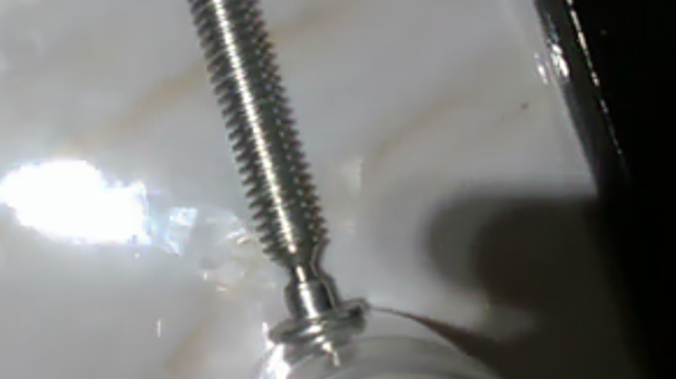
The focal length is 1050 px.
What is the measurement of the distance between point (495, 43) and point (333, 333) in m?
0.09

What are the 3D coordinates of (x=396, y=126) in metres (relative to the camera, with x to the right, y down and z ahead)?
(0.015, -0.016, 0.277)

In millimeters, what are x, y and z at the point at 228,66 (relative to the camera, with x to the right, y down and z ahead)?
(-27, -31, 264)

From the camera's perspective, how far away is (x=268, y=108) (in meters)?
0.26

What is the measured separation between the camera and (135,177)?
0.27 metres

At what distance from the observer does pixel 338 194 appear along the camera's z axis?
0.901 feet

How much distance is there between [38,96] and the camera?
26.8 cm

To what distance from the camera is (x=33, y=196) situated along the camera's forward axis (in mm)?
268

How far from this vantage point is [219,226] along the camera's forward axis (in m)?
0.27

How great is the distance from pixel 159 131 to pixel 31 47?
40 mm

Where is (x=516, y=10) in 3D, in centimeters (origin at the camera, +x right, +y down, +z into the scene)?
(4.6, -4.6, 28.1)

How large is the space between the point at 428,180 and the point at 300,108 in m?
0.04

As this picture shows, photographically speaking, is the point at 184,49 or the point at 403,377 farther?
the point at 184,49

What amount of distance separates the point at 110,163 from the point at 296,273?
57 millimetres

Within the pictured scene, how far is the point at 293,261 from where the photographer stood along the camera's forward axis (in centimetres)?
26.2

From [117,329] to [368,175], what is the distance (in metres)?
0.08

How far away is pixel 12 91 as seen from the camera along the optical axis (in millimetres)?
268

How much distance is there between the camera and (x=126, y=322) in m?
0.27

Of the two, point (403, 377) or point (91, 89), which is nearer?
point (403, 377)

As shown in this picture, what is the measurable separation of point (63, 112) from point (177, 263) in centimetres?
4.9
